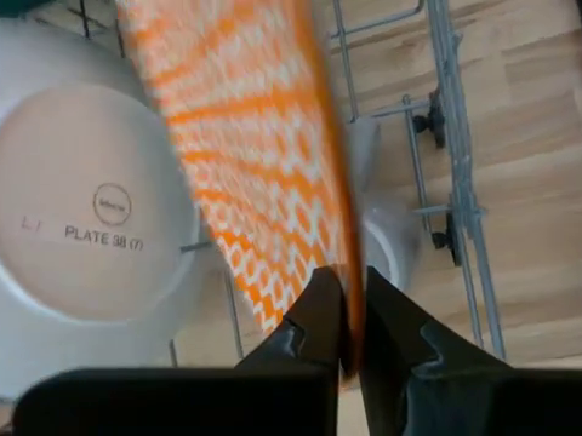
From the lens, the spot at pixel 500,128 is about 30 centimeters away.
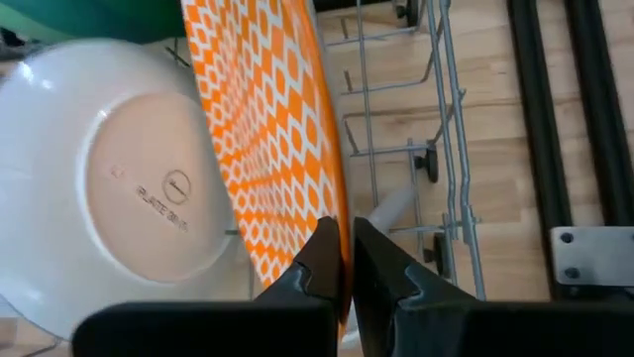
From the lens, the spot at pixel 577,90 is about 33 centimeters away.
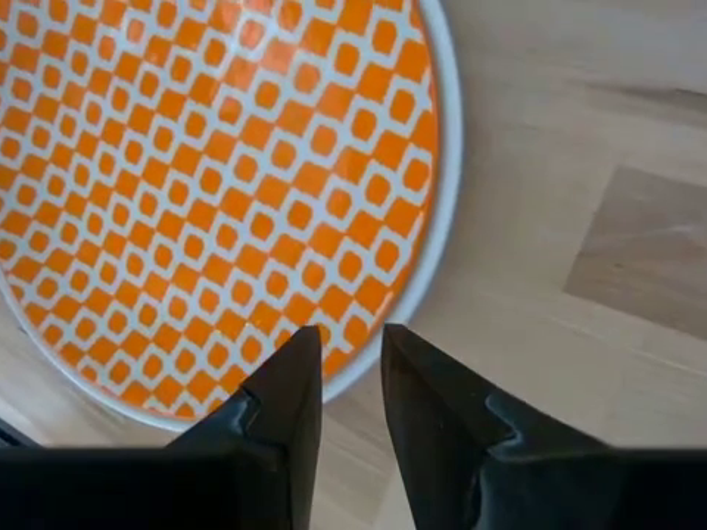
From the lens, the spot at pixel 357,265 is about 17 centimeters away.
